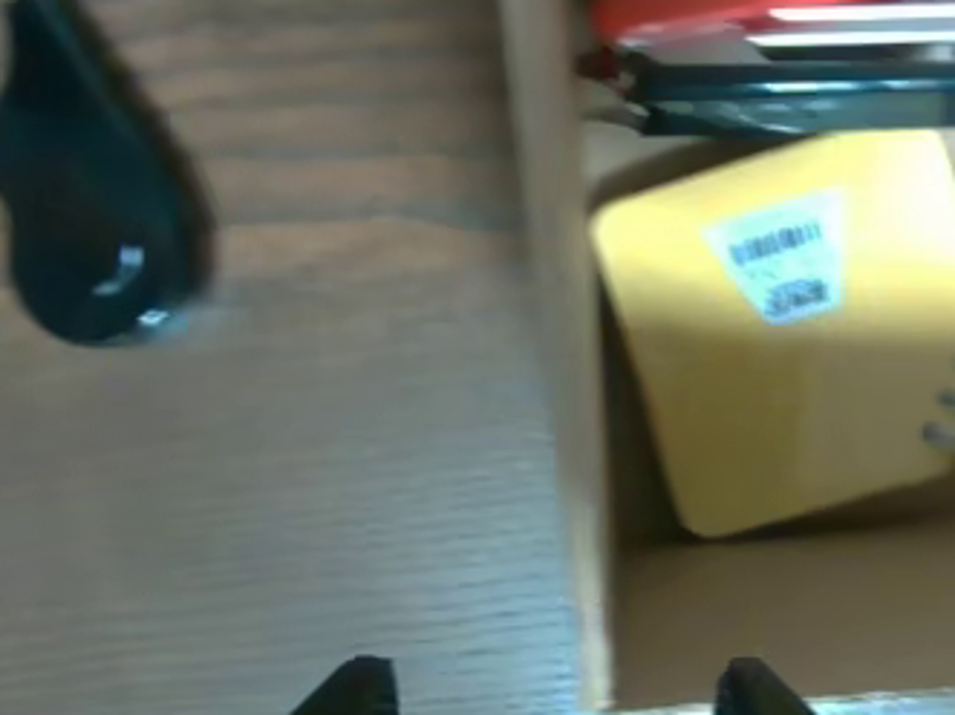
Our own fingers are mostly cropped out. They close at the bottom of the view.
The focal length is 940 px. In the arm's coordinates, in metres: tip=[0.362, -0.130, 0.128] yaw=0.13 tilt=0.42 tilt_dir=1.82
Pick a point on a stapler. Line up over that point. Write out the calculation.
Stapler: pixel (843, 18)
Spot straight below the gripper: (554, 608)
Gap right in the picture ~ 0.056 m
Gap up in the picture ~ 0.107 m
Picture right, in the arm's axes = (cos(yaw), sin(yaw)) = (cos(0.13), sin(0.13)) = (0.992, 0.130)
Picture up, in the arm's axes = (-sin(yaw), cos(yaw)) = (-0.130, 0.992)
Move = gap right * picture right + gap up * picture up = 0.056 * (0.992, 0.130) + 0.107 * (-0.130, 0.992) = (0.042, 0.113) m
Goal = tip + move = (0.362, -0.130) + (0.042, 0.113) = (0.404, -0.017) m
Distance to move = sqrt(0.042**2 + 0.113**2) = 0.121 m
Lined up already (within 0.02 m)? 0.121 >= 0.02, so no
